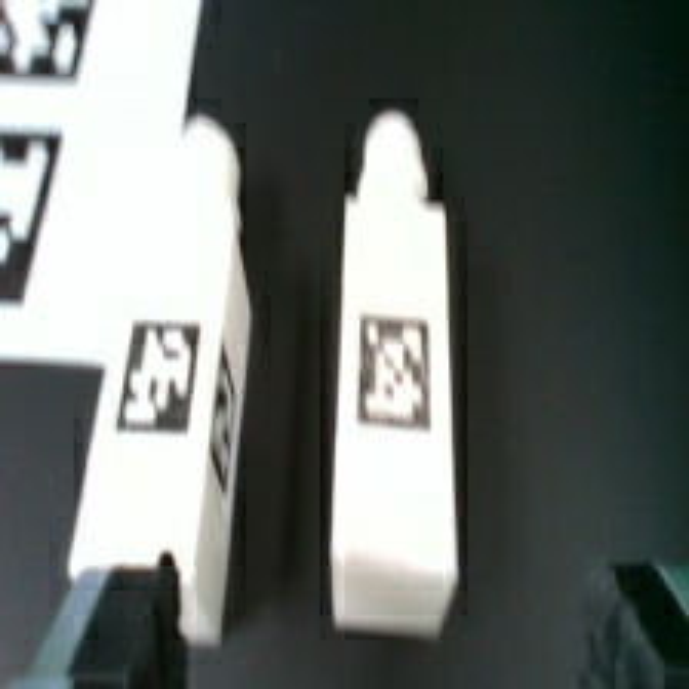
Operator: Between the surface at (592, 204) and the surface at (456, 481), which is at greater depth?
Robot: The surface at (592, 204)
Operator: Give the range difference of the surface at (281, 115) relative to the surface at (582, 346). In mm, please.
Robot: About 28 mm
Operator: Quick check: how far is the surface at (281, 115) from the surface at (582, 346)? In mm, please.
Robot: About 122 mm
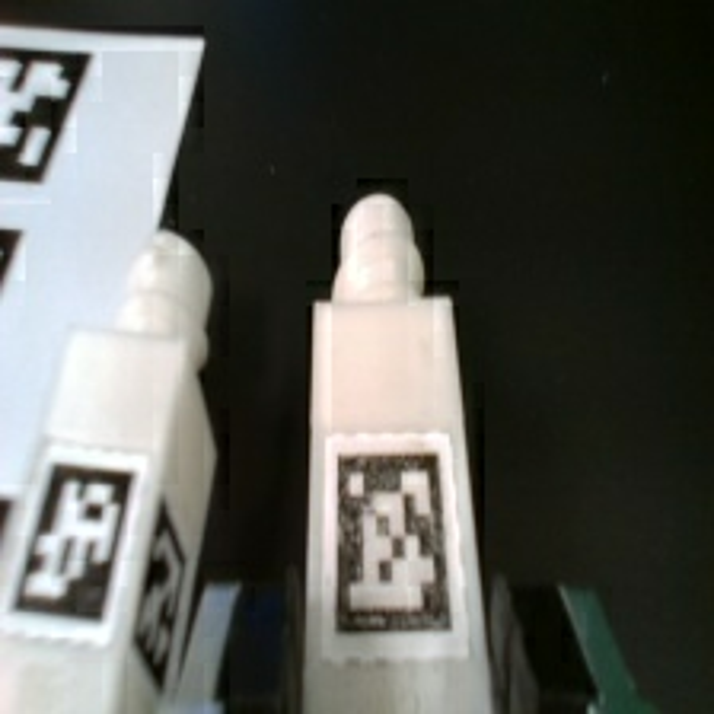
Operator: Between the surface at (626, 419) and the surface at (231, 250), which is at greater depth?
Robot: The surface at (231, 250)
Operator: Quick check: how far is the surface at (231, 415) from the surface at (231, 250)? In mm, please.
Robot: About 39 mm
